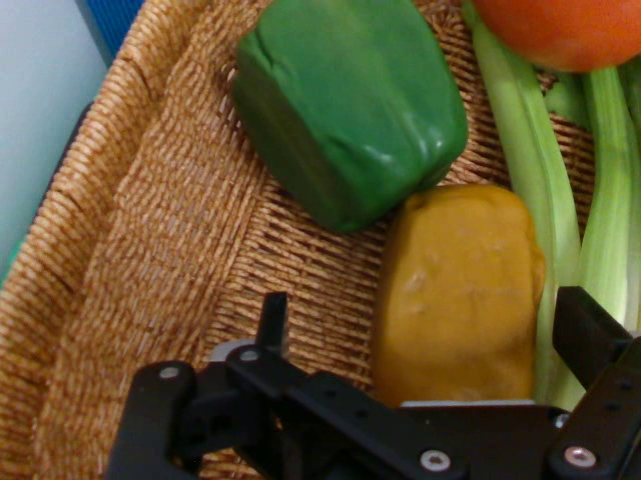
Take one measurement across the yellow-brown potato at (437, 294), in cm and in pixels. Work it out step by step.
Physical span: about 5.0 cm
Opposite edges: (377, 290), (539, 303)
Apparent span = sqrt((539 - 377)^2 + (303 - 290)^2) = 163 px
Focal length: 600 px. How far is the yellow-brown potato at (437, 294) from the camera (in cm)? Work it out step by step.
Distance = focal length * physical span / apparent span = 600 * 5.0 / 163 = 18.4 cm
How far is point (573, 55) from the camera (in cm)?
22.5
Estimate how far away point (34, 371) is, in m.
0.166
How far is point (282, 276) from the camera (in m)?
0.238
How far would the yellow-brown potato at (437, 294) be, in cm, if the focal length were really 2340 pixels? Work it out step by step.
Distance = focal length * physical span / apparent span = 2340 * 5.0 / 163 = 71.8 cm
